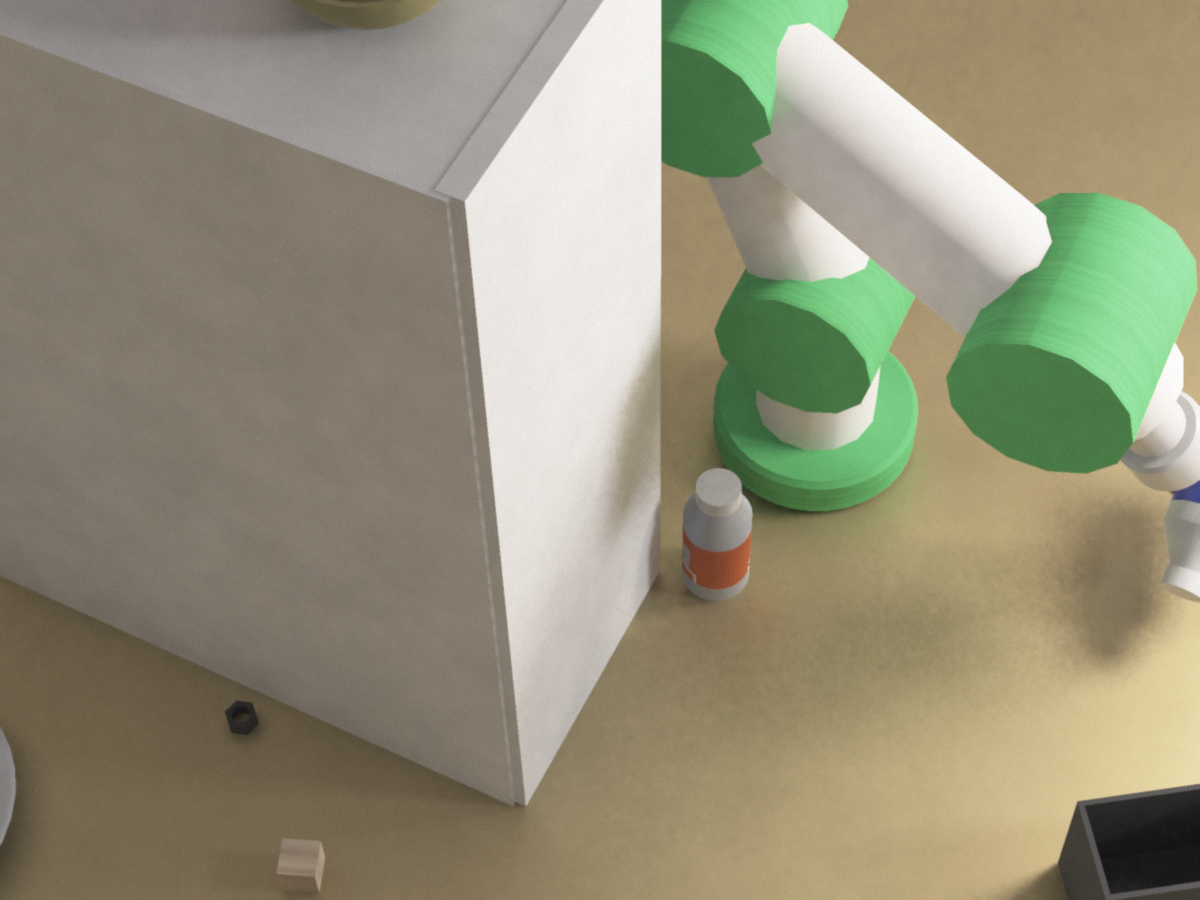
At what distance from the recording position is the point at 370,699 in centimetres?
153.5

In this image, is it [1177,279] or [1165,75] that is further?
[1165,75]

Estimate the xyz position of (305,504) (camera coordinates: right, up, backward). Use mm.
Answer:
(-167, -31, -1363)

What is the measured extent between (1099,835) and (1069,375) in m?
0.341

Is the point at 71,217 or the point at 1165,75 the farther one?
the point at 1165,75

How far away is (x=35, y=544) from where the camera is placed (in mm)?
1595

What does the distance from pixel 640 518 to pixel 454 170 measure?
519 millimetres

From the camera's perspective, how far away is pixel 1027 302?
1330 millimetres

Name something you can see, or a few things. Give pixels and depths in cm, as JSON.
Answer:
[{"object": "block", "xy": [300, 865], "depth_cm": 151.3}, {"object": "bottle", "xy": [716, 536], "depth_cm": 158.3}]

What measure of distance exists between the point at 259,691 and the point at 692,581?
30.1cm

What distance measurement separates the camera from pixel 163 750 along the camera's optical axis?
1.589m

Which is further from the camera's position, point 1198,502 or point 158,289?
point 1198,502

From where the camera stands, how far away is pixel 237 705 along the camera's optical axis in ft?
5.234

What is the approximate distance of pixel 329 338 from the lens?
3.961 feet

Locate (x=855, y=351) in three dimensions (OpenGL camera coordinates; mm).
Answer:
(162, 63, -1529)

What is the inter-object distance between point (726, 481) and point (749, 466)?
98mm

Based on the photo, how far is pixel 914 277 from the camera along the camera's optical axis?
54.37 inches

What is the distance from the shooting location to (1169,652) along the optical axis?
1616 mm
